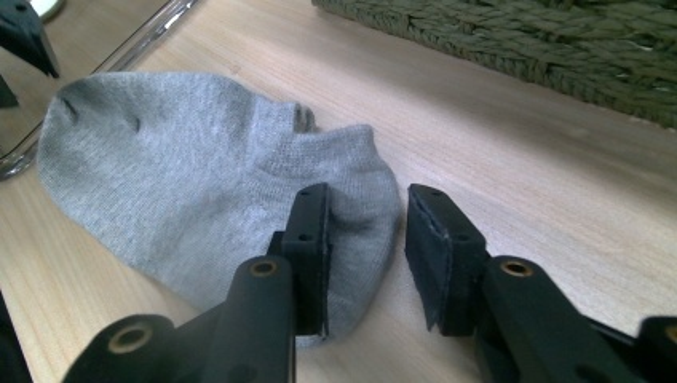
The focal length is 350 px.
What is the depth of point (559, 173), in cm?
10.5
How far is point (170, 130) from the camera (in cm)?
14.2
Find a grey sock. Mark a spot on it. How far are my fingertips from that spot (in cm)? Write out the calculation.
Where the fingertips would meet: pixel (365, 210), depth ≈ 11.2 cm
Grey sock: pixel (179, 160), depth ≈ 13.4 cm
Forward = object depth − fingertip depth = 13.4 − 11.2 = 2.2 cm
Right of the fingertips ≈ -7.0 cm
Down from the fingertips ≈ -1.8 cm
Total distance = √(forward² + right² + down²) = √(2.2² + (-7.0)² + (-1.8)²) = 7.6 cm
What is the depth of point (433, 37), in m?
0.135
